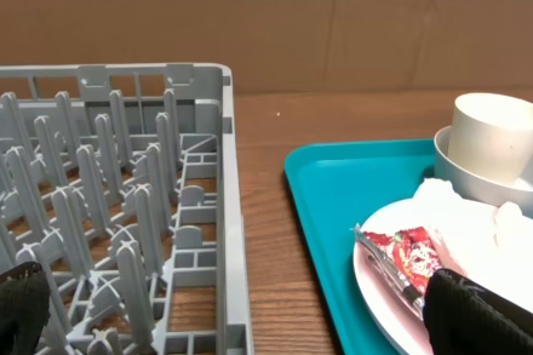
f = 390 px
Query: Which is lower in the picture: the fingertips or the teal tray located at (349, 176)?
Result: the fingertips
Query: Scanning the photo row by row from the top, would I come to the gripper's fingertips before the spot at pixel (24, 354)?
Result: yes
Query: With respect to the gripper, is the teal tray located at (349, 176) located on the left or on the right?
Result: right
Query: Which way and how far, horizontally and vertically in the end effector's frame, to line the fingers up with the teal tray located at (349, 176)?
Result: 120 mm to the right, 144 mm down
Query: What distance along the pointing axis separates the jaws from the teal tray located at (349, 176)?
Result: approx. 296 mm
